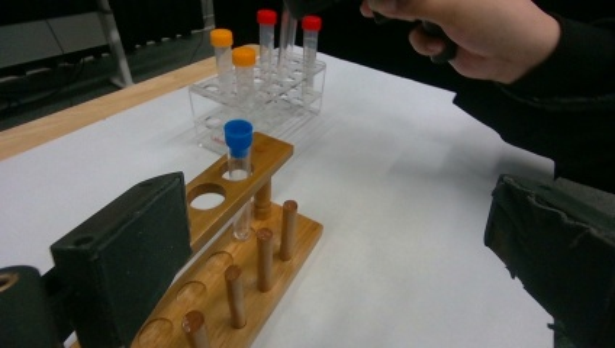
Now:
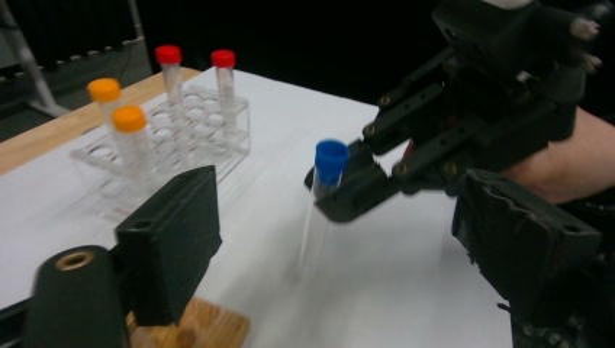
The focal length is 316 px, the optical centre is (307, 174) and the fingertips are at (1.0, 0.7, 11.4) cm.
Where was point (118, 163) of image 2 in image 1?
[227, 95]
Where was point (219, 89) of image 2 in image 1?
[304, 49]
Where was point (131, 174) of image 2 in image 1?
[235, 105]
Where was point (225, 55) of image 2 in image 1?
[314, 20]
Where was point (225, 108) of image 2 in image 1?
[306, 67]
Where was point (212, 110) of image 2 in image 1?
[295, 69]
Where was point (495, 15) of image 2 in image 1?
out of view
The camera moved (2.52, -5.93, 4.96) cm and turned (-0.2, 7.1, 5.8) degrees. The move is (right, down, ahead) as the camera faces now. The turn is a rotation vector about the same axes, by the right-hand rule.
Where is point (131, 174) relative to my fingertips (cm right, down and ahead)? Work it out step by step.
Match in image 1: (235, 105)
Lens distortion: small
Without the rotation = (235, 105) rotated by (0.2, -7.1, -5.8) degrees = (185, 111)
Shift in y = 111 - 174 = -63 px
Pixels from centre = 111 - 174 = -63 px
Depth = (focal length * move down - pixels from centre * move ahead) / shift = (316 * (-5.93) - (-63) * 4.96) / (-63) = (-1873.88 - (-312.48)) / (-63) = -1561.4 / (-63) = 24.8 cm
Right of the camera = (x - centre x) * depth / focal length = (131 - 307) * 24.8 / 316 = -13.8 cm
Down from the camera = (y - centre y) * depth / focal length = (174 - 174) * 24.8 / 316 = 0.0 cm
From the fingertips = (right, down, depth) - fingertips = (-13.8, 0.0, 24.8) - (1.0, 0.7, 11.4) = (-14.8, -0.7, 13.4) cm
Between the fingers? no
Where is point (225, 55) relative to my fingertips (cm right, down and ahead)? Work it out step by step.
Match in image 1: (314, 20)
Lens distortion: small
Without the rotation = (314, 20) rotated by (0.2, -7.1, -5.8) degrees = (259, 19)
Shift in y = 19 - 55 = -36 px
Pixels from centre = 19 - 174 = -155 px
Depth = (focal length * move down - pixels from centre * move ahead) / shift = (316 * (-5.93) - (-155) * 4.96) / (-36) = (-1873.88 - (-768.8)) / (-36) = -1105.08 / (-36) = 30.7 cm
Right of the camera = (x - centre x) * depth / focal length = (225 - 307) * 30.7 / 316 = -8.0 cm
Down from the camera = (y - centre y) * depth / focal length = (55 - 174) * 30.7 / 316 = -11.6 cm
From the fingertips = (right, down, depth) - fingertips = (-8.0, -11.6, 30.7) - (1.0, 0.7, 11.4) = (-9.0, -12.3, 19.3) cm
Between the fingers? no
